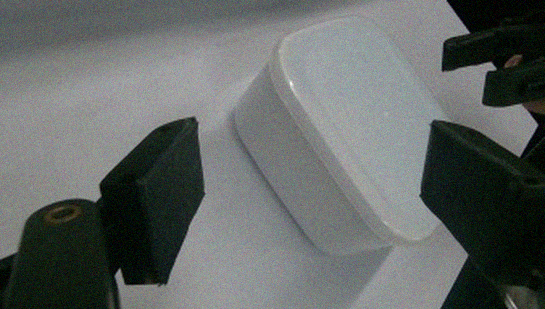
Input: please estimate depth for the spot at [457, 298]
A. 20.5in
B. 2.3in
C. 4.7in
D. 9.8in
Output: D. 9.8in
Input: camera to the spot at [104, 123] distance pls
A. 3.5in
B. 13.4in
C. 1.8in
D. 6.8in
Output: D. 6.8in
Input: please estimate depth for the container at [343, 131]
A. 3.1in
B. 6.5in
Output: B. 6.5in
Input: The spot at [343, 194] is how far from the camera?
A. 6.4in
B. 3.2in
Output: A. 6.4in
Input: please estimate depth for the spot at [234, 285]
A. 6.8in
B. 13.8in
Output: A. 6.8in
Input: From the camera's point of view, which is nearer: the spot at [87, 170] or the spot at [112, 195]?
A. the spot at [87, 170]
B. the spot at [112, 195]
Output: B. the spot at [112, 195]
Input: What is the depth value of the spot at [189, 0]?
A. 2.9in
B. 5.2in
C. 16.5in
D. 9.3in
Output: D. 9.3in
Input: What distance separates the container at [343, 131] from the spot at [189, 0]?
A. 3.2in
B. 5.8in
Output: B. 5.8in
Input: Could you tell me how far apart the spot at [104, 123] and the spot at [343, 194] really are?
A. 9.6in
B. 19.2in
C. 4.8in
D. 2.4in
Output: C. 4.8in
